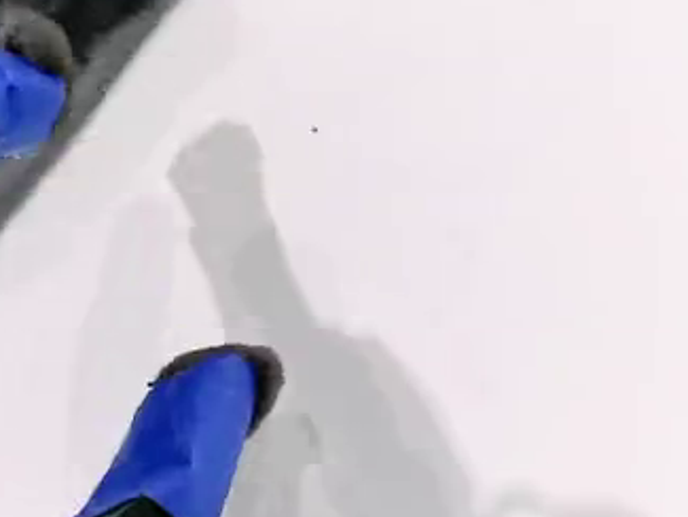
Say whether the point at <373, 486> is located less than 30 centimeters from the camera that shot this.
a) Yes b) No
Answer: a) Yes
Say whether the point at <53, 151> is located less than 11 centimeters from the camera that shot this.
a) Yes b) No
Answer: b) No
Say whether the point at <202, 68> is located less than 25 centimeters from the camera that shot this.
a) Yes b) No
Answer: a) Yes
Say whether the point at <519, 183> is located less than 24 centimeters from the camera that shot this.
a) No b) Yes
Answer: b) Yes
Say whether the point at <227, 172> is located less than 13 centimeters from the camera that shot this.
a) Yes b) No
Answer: b) No
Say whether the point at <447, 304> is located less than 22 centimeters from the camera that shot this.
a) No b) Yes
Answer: b) Yes
